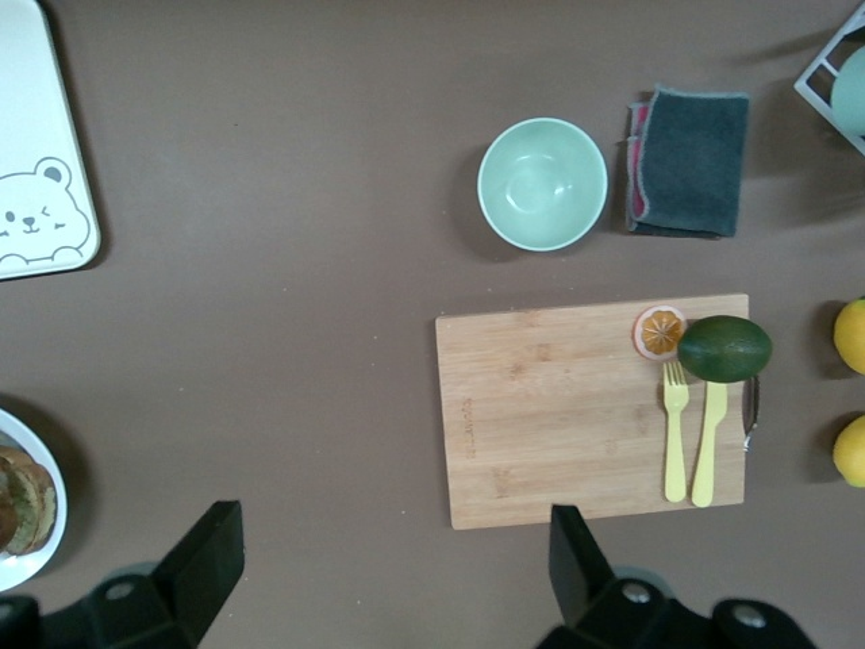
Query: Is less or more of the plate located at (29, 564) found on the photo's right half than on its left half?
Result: Less.
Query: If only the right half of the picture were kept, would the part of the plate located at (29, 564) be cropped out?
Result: Yes.
